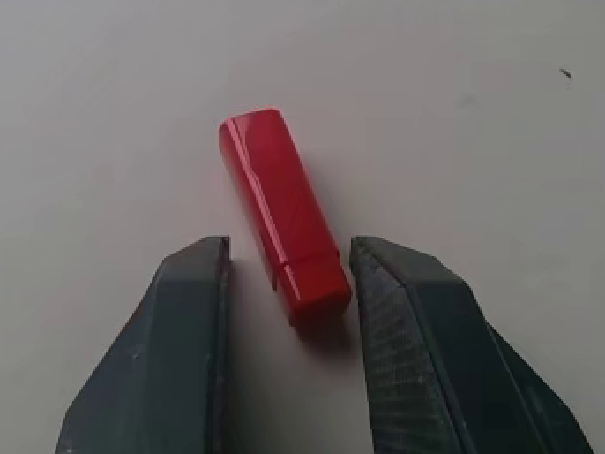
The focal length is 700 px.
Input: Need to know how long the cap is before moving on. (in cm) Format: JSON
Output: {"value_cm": 3.3}
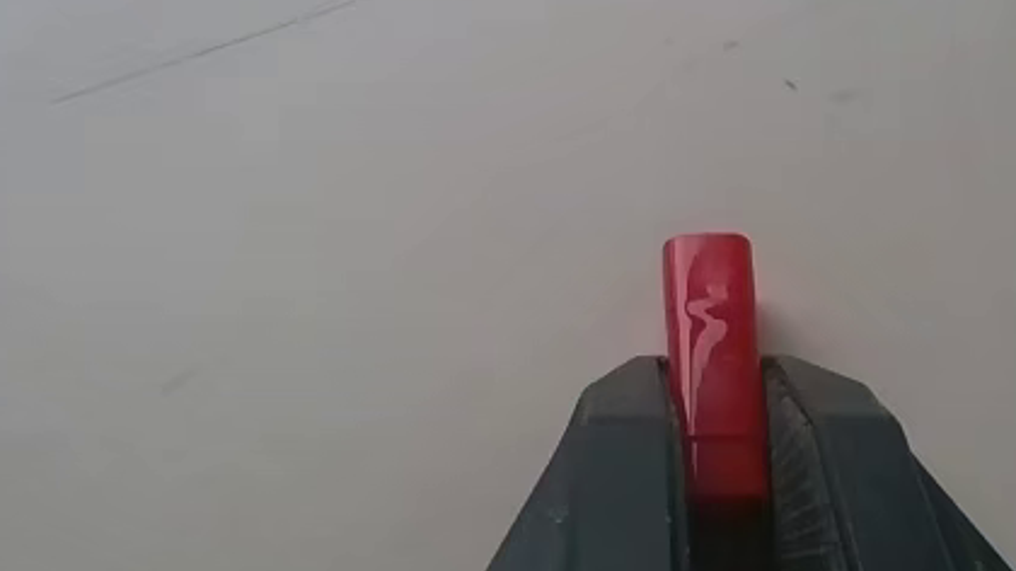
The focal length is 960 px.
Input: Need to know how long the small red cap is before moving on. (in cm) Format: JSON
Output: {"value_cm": 2.9}
